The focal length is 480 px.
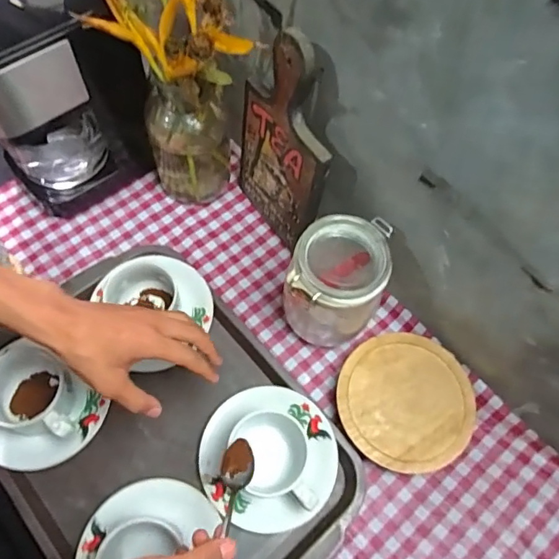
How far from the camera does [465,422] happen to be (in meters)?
0.539

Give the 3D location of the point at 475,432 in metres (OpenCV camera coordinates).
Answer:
(0.225, 0.177, 0.558)

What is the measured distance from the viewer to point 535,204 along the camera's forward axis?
1.193 ft

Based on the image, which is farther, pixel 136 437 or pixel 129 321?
pixel 136 437

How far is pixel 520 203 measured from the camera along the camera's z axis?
375 millimetres

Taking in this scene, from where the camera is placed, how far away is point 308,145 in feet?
1.598

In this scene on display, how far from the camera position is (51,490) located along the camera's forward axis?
509mm

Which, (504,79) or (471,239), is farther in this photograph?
(471,239)

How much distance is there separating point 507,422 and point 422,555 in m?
0.175

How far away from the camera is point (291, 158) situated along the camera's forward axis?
526 mm

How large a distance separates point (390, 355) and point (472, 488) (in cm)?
16.4

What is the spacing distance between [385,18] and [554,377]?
35.5 cm

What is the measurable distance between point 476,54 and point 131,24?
1.054 feet

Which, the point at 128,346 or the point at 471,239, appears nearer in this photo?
the point at 128,346

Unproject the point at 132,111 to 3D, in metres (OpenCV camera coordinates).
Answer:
(-0.209, -0.238, 0.688)

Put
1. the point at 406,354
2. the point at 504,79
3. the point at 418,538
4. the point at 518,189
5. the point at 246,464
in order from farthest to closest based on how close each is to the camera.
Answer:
1. the point at 406,354
2. the point at 418,538
3. the point at 246,464
4. the point at 518,189
5. the point at 504,79

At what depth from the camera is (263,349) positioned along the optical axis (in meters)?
0.585

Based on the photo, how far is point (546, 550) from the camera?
485 mm

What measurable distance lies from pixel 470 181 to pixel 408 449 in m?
0.291

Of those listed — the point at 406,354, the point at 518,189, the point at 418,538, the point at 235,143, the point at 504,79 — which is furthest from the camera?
the point at 235,143

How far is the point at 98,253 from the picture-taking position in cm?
63.7

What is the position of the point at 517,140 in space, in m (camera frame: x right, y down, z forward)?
(0.171, -0.099, 0.347)

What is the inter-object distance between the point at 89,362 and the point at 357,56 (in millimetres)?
344
